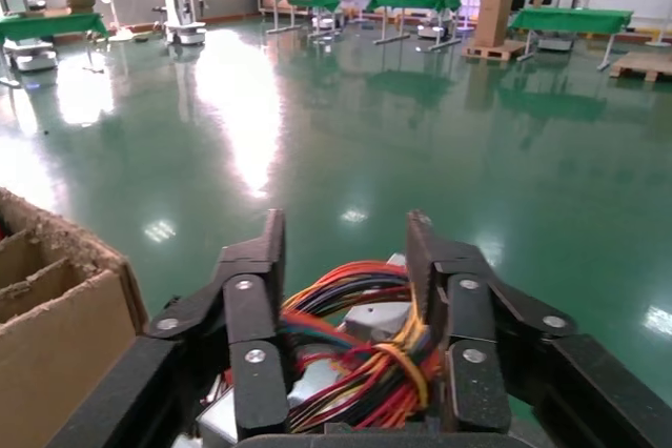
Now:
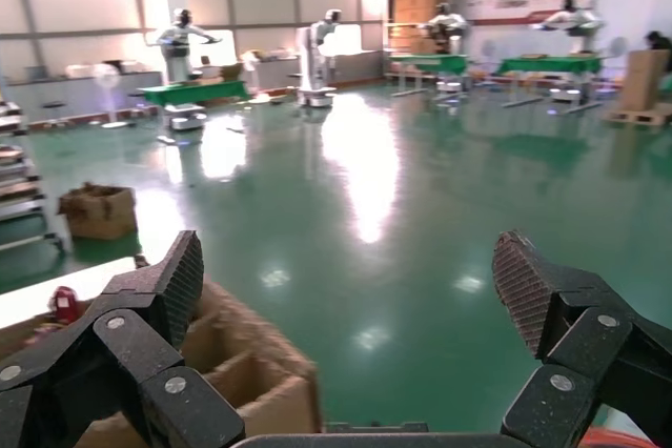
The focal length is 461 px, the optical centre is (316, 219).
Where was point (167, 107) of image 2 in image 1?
[6, 44]
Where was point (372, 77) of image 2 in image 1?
[246, 12]
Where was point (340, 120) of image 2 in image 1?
[214, 58]
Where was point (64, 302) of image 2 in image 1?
out of view
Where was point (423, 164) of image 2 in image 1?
[298, 101]
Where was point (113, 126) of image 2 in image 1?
out of view
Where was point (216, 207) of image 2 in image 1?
[79, 155]
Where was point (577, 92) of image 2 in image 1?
[440, 29]
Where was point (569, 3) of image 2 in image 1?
out of view
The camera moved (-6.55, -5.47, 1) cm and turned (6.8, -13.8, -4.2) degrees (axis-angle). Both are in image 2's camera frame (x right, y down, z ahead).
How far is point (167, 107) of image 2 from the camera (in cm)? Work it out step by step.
Same point in image 1: (6, 44)
Lens distortion: small
Corrected for the turn = (6, 44) rotated by (-6.8, 13.8, 4.2) degrees = (164, 105)
Disparity in x = 164 − 167 = -3 px, too small to triangulate
Depth ≈ 596.7 cm
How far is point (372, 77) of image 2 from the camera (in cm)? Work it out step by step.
Same point in image 1: (246, 12)
Lens distortion: small
Corrected for the turn = (246, 12) rotated by (-6.8, 13.8, 4.2) degrees = (371, 75)
Disparity in y = 75 − 77 = -2 px, too small to triangulate
Depth ≈ 1005.7 cm
